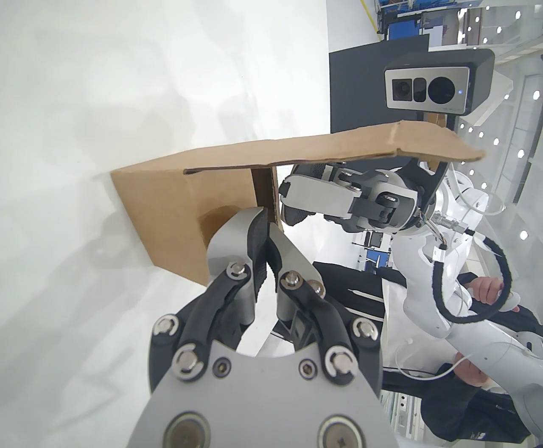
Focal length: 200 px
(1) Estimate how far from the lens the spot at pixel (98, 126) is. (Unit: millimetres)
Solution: The spot at pixel (98, 126) sits about 121 millimetres away.
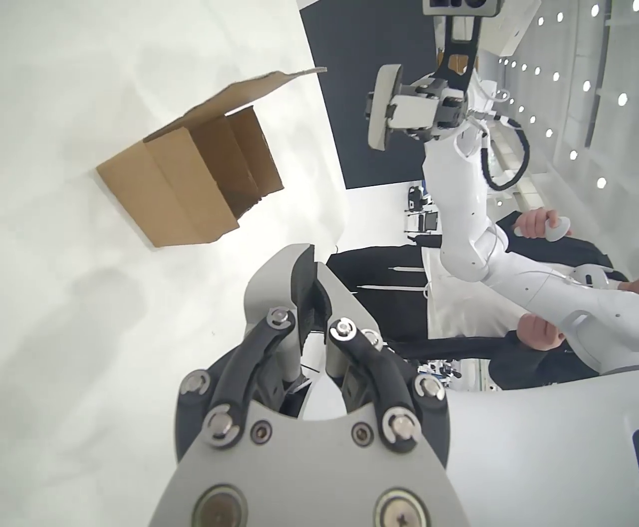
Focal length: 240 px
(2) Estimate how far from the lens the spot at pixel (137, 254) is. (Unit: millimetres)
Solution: The spot at pixel (137, 254) sits about 211 millimetres away.
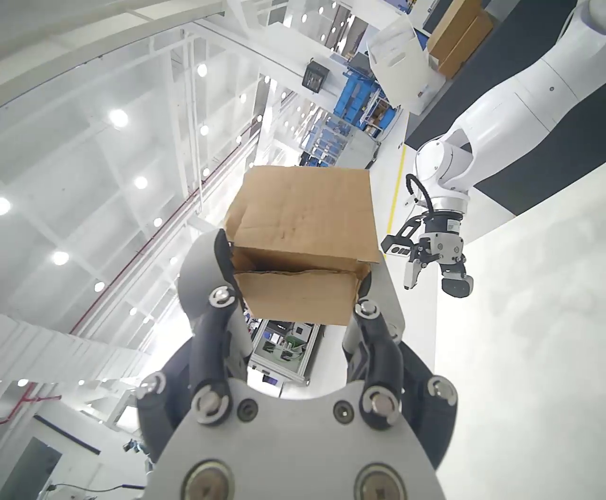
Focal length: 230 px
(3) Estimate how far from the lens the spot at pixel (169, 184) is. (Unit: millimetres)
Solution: The spot at pixel (169, 184) sits about 7037 millimetres away.
